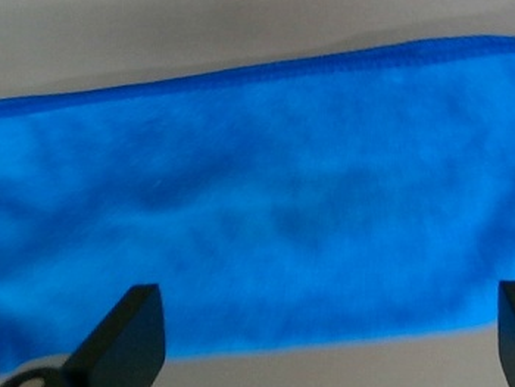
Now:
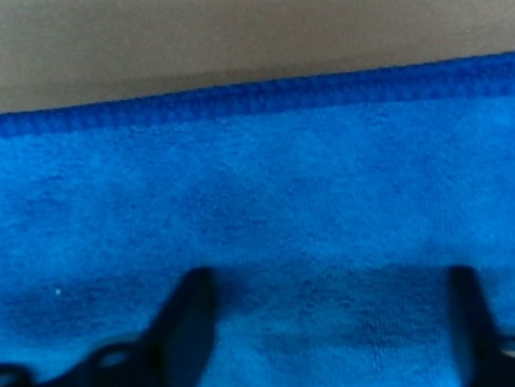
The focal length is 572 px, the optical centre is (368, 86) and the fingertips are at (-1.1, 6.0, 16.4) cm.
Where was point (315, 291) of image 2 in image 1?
[300, 179]
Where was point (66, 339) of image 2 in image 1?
[165, 207]
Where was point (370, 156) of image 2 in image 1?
[327, 102]
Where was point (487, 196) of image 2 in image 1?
[392, 122]
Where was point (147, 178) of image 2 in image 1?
[206, 119]
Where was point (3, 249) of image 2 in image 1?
[128, 159]
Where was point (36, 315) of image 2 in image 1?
[147, 194]
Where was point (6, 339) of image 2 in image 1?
[132, 207]
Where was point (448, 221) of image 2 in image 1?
[371, 136]
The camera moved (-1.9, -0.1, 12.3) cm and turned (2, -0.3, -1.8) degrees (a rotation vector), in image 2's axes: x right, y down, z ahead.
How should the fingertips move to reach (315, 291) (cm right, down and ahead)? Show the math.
Match in image 1: (300, 179)
Lens distortion: small
With the camera's turn undone = (300, 179) rotated by (-2, 0.3, 1.8) degrees = (299, 197)
Disparity in y = 197 − 291 = -94 px
Pixels from centre = 197 − 86 = 111 px
Depth = (focal length × move down − pixels from centre × move ahead) / disparity = (572 × (-0.1) − 111 × 12.3) / (-94) = (-57.2 − 1365.3) / (-94) = -1422.5 / (-94) = 15.1 cm
Right of the camera = (x − centre x) × depth / focal length = (315 − 368) × 15.1 / 572 = -1.4 cm
Down from the camera = (y − centre y) × depth / focal length = (291 − 86) × 15.1 / 572 = 5.4 cm
From the fingertips = (right, down, depth) − fingertips = (-1.4, 5.4, 15.1) − (-1.1, 6.0, 16.4) = (-0.3, -0.6, -1.3) cm
If I closed now, would that point be between the fingertips? yes
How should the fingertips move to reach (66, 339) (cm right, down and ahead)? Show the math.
Match in image 1: (165, 207)
Lens distortion: small
With the camera's turn undone = (165, 207) rotated by (-2, 0.3, 1.8) degrees = (163, 221)
Disparity in y = 221 − 339 = -118 px
Pixels from centre = 221 − 86 = 135 px
Depth = (focal length × move down − pixels from centre × move ahead) / disparity = (572 × (-0.1) − 135 × 12.3) / (-118) = (-57.2 − 1660.5) / (-118) = -1717.7 / (-118) = 14.6 cm
Right of the camera = (x − centre x) × depth / focal length = (66 − 368) × 14.6 / 572 = -7.7 cm
Down from the camera = (y − centre y) × depth / focal length = (339 − 86) × 14.6 / 572 = 6.5 cm
From the fingertips = (right, down, depth) − fingertips = (-7.7, 6.5, 14.6) − (-1.1, 6.0, 16.4) = (-6.6, 0.5, -1.8) cm
If I closed now, would that point be between the fingertips? no
